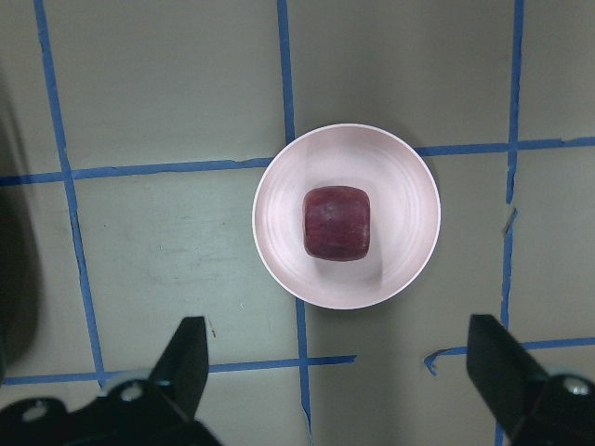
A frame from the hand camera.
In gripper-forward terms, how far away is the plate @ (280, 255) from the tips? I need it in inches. I'd say 12.0 inches.
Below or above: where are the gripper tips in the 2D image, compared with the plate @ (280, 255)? In the 2D image, the gripper tips are below the plate @ (280, 255).
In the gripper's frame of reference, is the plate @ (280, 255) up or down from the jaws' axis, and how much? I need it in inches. It's 2.5 inches down.
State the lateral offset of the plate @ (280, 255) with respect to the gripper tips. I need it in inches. 1.8 inches to the left.
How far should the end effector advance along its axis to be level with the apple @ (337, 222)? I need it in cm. Approx. 24.2 centimeters.
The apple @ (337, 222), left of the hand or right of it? Going by the photo, right.
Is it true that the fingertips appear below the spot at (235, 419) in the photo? No.
